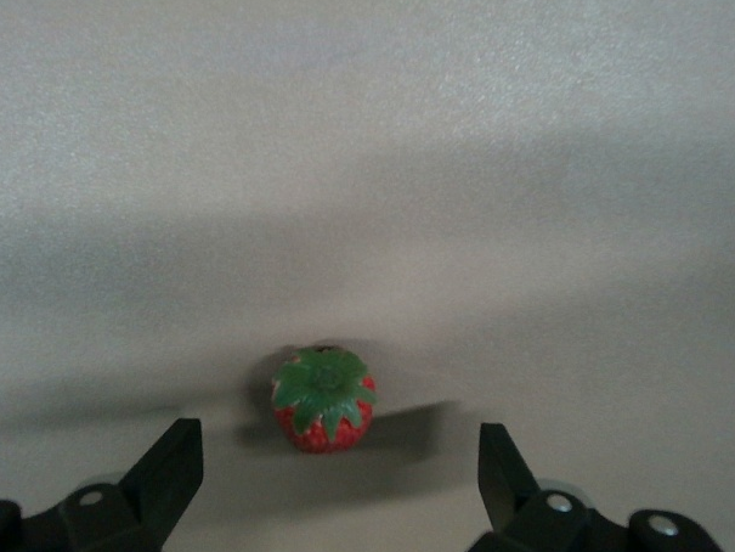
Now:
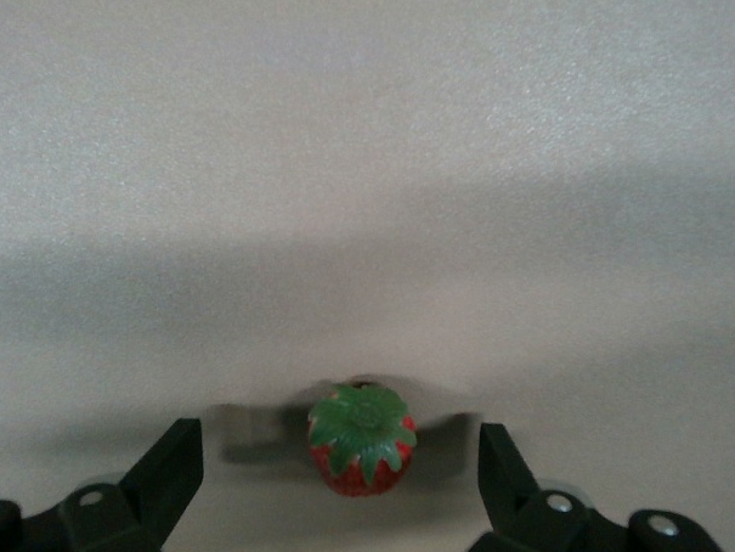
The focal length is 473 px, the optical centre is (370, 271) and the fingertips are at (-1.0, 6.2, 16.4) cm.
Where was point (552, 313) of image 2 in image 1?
[503, 275]
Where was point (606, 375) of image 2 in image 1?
[554, 332]
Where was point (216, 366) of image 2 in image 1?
[179, 336]
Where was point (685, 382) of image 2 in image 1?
[624, 336]
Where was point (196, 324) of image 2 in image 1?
[156, 295]
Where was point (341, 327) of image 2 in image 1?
[302, 294]
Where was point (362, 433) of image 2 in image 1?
[324, 394]
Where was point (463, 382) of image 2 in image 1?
[420, 343]
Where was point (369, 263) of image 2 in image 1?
[328, 231]
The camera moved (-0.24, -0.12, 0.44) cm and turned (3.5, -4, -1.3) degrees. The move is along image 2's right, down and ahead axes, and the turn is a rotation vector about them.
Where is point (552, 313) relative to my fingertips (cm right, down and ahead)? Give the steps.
Match in image 1: (503, 275)
Lens distortion: small
With the camera's turn undone = (503, 275) rotated by (-3.5, 4, 1.3) degrees = (539, 308)
Disparity in x = 539 − 552 = -13 px
Pixels from centre = 539 − 370 = 169 px
Depth = (focal length × move right − pixels from centre × move ahead) / disparity = (473 × (-0.24) − 169 × 0.44) / (-13) = (-113.52 − 74.36) / (-13) = -187.88 / (-13) = 14.5 cm
Right of the camera = (x − centre x) × depth / focal length = (552 − 370) × 14.5 / 473 = 5.6 cm
Down from the camera = (y − centre y) × depth / focal length = (313 − 271) × 14.5 / 473 = 1.3 cm
From the fingertips = (right, down, depth) − fingertips = (5.6, 1.3, 14.5) − (-1.0, 6.2, 16.4) = (6.6, -4.9, -1.9) cm
Between the fingers? no
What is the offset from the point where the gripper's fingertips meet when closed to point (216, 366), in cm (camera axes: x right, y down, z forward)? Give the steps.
Match in image 1: (179, 336)
Lens distortion: small
With the camera's turn undone = (179, 336) rotated by (-3.5, 4, 1.3) degrees = (213, 360)
Disparity in y = 360 − 366 = -6 px, too small to triangulate
Estimated depth ≈ 15.0 cm
Right of the camera = (x − centre x) × depth / focal length = (216 − 370) × 15.0 / 473 = -4.9 cm
Down from the camera = (y − centre y) × depth / focal length = (366 − 271) × 15.0 / 473 = 3.0 cm
From the fingertips = (right, down, depth) − fingertips = (-4.9, 3.0, 15.0) − (-1.0, 6.2, 16.4) = (-3.9, -3.2, -1.4) cm
Between the fingers? no
